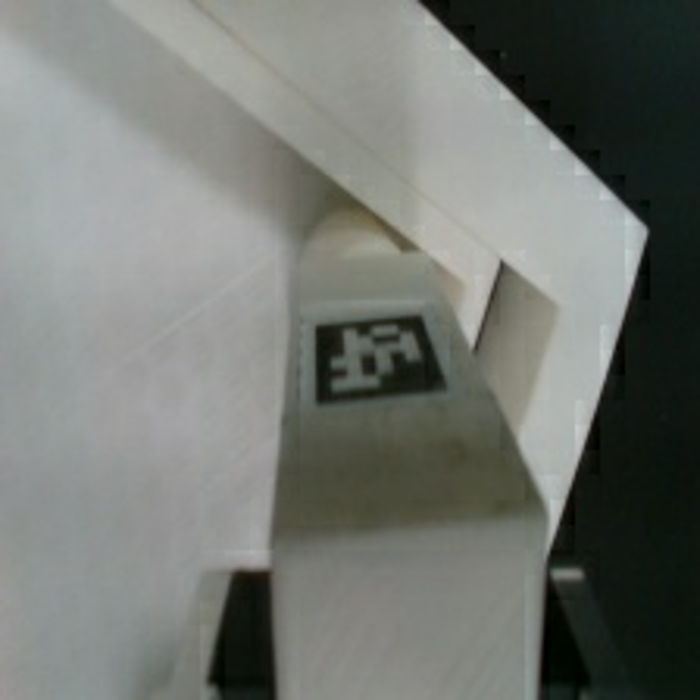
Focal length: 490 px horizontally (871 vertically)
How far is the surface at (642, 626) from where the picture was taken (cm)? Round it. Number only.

20

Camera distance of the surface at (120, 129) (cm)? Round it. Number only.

12

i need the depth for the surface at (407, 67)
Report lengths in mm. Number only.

110

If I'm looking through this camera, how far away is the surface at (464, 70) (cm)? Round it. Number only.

11

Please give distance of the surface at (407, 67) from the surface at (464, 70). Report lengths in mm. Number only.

13

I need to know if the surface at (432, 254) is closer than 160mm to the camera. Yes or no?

Yes.

